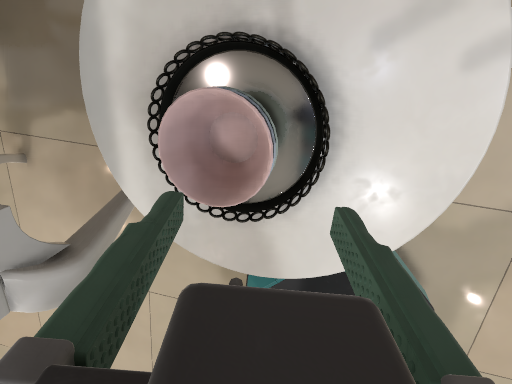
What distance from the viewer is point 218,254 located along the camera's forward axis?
17.26 inches

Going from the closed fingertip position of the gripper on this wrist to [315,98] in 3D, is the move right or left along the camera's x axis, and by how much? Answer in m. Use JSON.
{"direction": "right", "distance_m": 0.060}

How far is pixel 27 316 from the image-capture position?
4.255ft

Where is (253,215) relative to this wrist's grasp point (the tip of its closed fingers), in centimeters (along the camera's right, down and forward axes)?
(-0.4, 1.7, 21.7)

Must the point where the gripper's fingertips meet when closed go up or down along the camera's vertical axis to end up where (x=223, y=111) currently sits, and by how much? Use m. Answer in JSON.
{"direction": "up", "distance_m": 0.096}

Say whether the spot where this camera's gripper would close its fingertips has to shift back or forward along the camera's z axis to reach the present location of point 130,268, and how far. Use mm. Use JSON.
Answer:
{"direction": "back", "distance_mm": 67}

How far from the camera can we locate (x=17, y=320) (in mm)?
1322

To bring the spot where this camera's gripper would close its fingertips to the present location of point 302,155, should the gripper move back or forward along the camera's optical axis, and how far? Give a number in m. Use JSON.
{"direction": "forward", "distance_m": 0.192}

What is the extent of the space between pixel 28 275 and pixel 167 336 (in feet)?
1.573

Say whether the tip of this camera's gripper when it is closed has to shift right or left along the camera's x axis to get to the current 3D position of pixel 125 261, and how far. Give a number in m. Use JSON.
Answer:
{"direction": "left", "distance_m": 0.044}

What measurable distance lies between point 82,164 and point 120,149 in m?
0.664

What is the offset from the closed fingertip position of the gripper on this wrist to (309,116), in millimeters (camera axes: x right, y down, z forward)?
(57, -94, 175)

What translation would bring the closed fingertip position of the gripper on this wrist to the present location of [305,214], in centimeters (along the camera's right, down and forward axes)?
(6.0, 1.6, 22.0)

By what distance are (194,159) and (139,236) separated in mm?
225

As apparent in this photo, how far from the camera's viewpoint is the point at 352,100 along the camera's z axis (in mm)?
332

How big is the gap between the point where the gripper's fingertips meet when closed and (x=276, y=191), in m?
0.216

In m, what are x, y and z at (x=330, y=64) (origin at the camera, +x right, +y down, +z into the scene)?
(0.077, -0.132, 0.325)

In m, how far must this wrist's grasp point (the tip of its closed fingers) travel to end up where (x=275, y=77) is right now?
0.217

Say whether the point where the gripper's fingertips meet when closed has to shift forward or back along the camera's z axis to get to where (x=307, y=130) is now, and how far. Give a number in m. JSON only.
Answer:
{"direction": "forward", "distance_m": 0.181}

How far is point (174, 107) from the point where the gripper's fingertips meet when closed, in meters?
0.160
